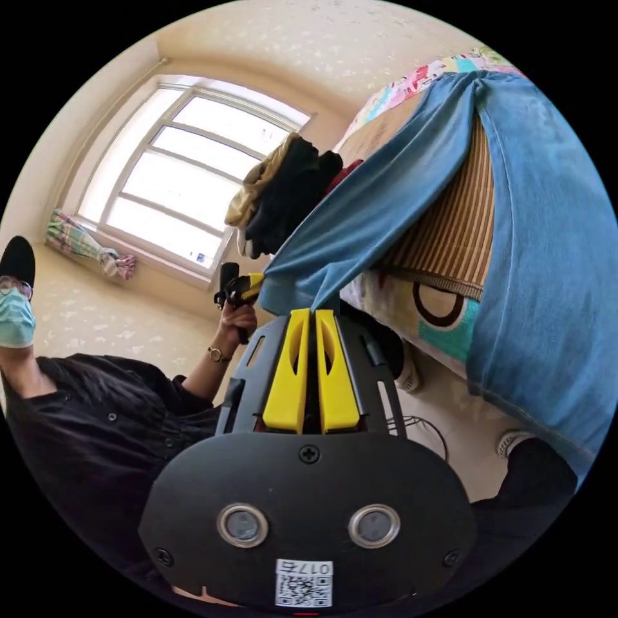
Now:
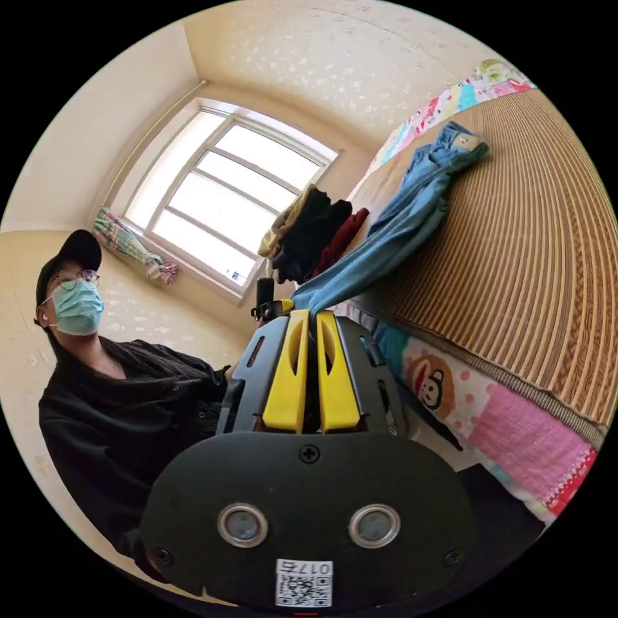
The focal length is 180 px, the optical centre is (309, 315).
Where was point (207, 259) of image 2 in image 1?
[168, 244]
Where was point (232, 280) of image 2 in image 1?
[197, 263]
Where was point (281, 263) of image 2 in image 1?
[259, 229]
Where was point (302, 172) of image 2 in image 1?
[270, 139]
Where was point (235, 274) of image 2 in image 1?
[201, 256]
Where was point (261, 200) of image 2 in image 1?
[224, 171]
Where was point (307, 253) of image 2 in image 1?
[292, 214]
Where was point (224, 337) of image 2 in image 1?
[197, 329]
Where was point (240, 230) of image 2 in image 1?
[202, 207]
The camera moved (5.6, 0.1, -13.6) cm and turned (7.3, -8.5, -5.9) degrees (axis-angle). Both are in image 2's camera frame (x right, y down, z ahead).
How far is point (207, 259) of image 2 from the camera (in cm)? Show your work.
In image 1: (168, 244)
Lens distortion: too large to triangulate
Depth by eye ≈ 154.4 cm
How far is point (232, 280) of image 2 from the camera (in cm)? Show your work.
In image 1: (197, 263)
Lens distortion: too large to triangulate
Depth by eye ≈ 161.6 cm
